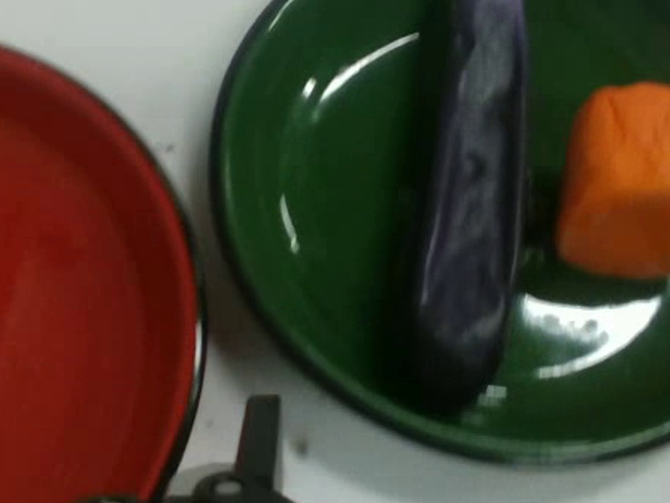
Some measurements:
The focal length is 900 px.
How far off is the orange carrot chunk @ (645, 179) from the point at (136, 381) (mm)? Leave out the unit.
183

